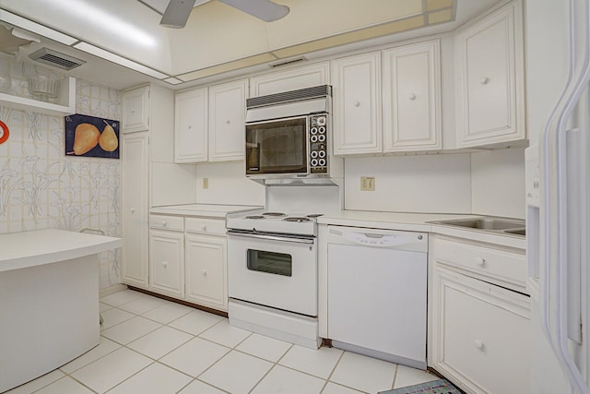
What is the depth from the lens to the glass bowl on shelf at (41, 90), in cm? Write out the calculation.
Edge pixels: (27, 87), (58, 87)
Physical span parallel to the image plane ~ 25.2 cm
Apparent span = 58 - 27 = 31 px
Focal length ~ 280 px
Distance from the camera = focal length * physical span / apparent span = 280 * 25.2 / 31 = 227.6 cm
